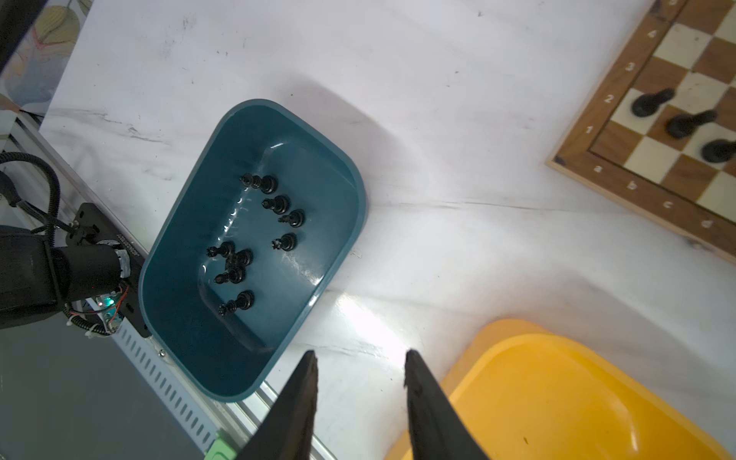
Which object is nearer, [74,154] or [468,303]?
[468,303]

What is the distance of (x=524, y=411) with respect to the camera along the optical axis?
0.23 metres

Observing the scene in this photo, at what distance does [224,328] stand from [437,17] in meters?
0.38

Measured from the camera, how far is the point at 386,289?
261 millimetres

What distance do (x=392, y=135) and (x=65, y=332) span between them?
1.782 ft

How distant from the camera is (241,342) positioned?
0.962ft

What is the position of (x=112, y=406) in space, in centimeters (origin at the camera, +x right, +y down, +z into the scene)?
(-34.1, 24.6, 35.7)

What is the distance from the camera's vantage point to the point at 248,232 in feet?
0.99

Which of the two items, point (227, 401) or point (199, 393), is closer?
point (227, 401)

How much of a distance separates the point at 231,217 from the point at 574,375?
36.6 cm

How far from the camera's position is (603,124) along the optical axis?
202 mm

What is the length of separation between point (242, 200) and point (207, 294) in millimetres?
116

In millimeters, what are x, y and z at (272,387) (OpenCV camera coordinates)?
(-98, 182, 295)

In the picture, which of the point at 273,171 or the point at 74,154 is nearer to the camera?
the point at 273,171

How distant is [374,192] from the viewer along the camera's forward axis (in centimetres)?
26.6

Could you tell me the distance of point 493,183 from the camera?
23.7 centimetres

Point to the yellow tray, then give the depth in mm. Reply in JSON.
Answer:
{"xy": [558, 398], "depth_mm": 219}

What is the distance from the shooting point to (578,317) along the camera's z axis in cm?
21.9
